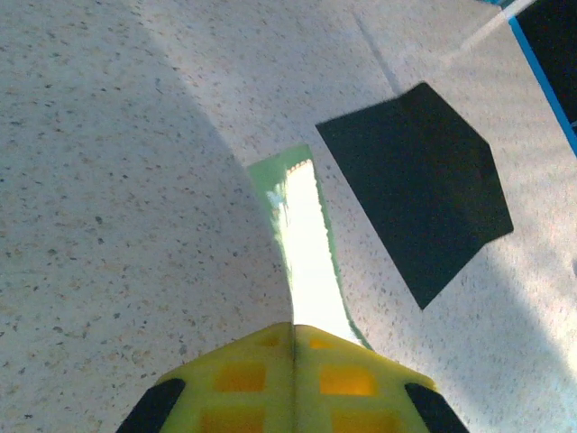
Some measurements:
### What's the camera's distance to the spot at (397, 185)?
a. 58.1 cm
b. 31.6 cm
b

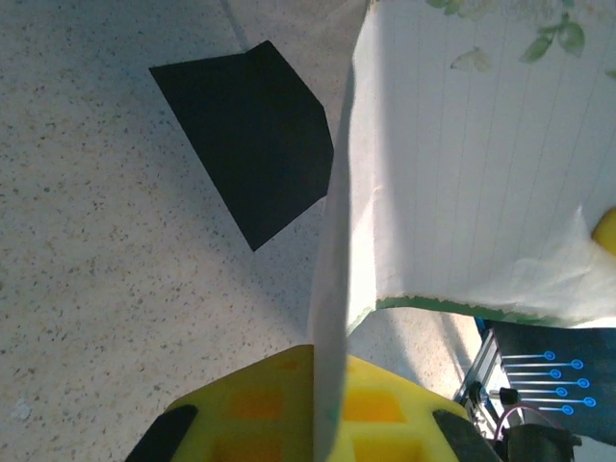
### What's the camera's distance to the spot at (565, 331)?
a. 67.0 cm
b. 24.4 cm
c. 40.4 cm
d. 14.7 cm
a

